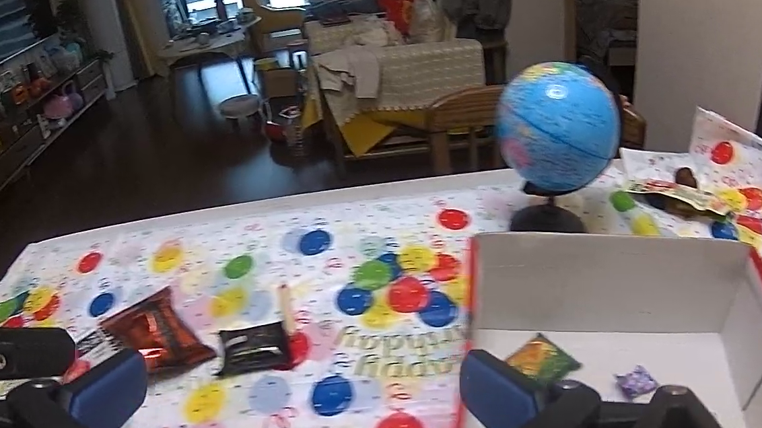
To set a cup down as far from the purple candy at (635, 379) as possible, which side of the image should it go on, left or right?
left
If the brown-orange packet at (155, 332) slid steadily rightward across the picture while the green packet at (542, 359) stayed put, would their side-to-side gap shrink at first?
yes
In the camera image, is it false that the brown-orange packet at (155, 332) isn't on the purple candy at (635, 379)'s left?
yes
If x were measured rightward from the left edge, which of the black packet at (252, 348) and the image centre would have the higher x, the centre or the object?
the centre
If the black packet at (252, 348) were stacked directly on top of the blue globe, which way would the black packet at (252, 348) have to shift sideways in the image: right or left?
right
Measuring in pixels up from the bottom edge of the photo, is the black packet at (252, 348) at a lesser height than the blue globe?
yes
